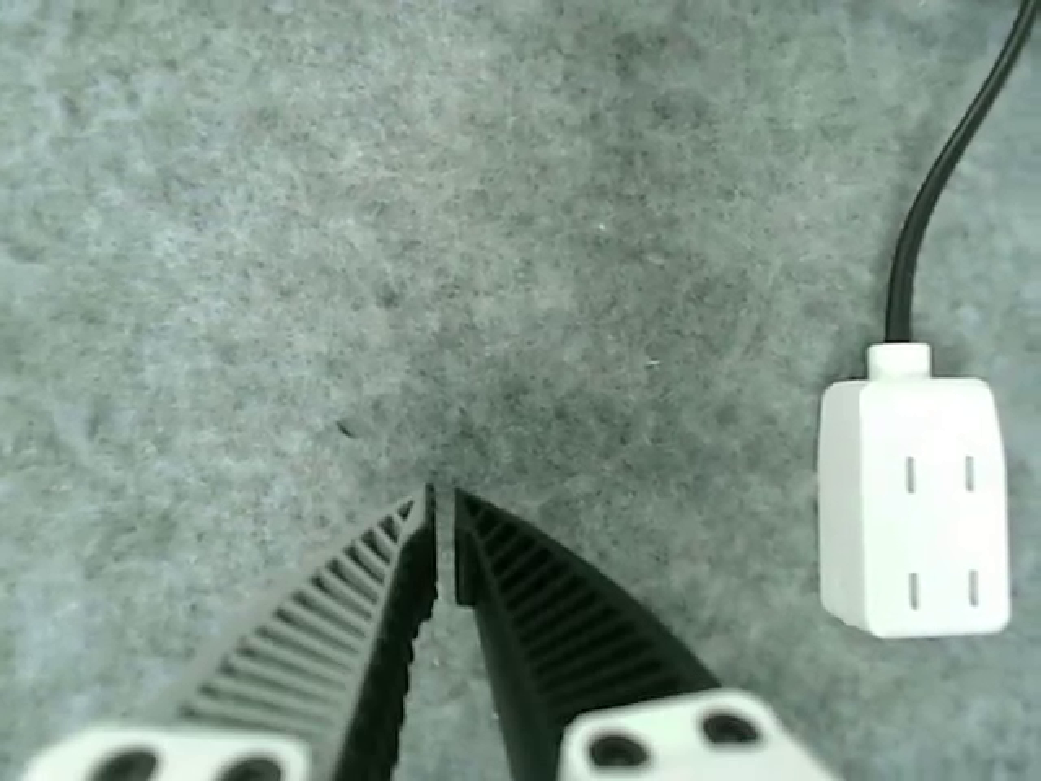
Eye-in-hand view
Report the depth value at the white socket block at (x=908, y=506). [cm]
13.9

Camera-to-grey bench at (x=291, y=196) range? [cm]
14.4

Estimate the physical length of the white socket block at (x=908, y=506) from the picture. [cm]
5.6

